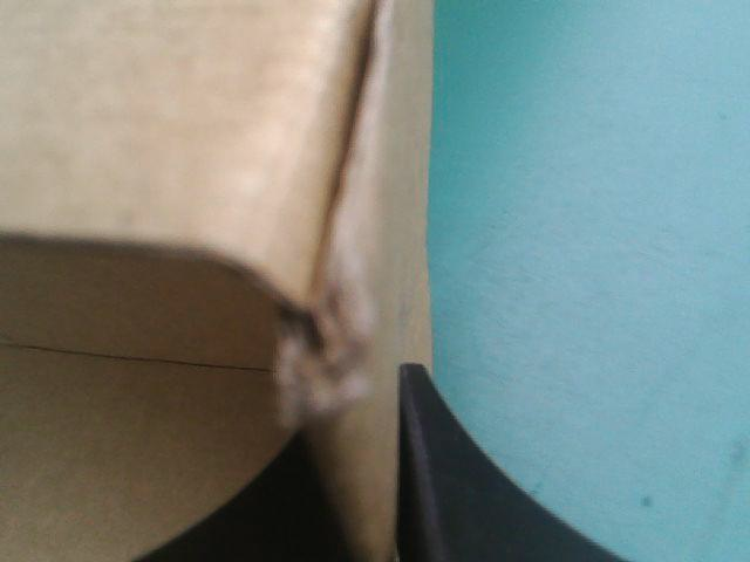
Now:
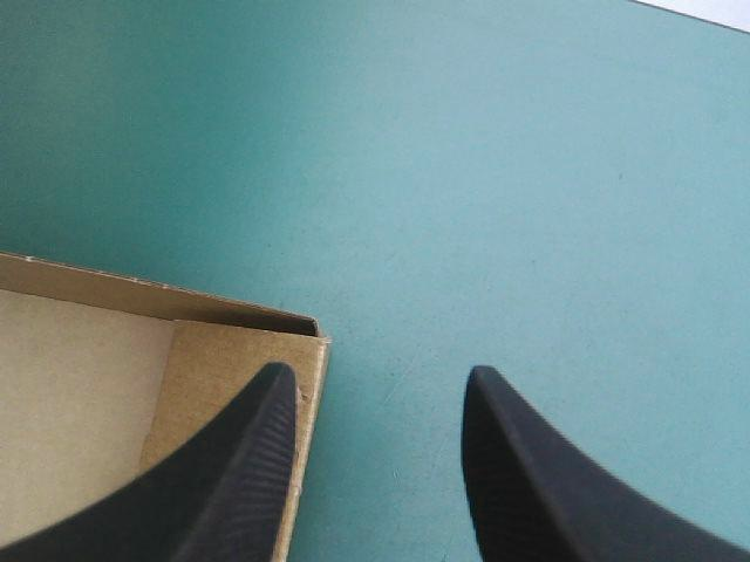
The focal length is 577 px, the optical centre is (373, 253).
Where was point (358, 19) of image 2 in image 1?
out of view
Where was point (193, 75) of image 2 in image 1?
out of view
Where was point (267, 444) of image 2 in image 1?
on the gripper
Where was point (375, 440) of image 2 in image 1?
[458, 292]
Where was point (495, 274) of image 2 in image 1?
[673, 119]
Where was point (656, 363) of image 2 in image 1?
out of view
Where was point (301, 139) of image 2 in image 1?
out of view
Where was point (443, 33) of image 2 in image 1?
out of view
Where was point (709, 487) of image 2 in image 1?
out of view
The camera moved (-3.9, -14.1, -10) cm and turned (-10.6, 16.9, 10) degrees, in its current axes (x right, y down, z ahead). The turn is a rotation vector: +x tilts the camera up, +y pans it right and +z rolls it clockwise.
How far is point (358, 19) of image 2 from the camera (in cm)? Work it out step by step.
Match in image 1: out of view, so can't triangulate
Estimated depth ≈ 40.8 cm
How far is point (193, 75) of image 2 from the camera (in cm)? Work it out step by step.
Match in image 1: out of view, so can't triangulate
Estimated depth ≈ 38.7 cm
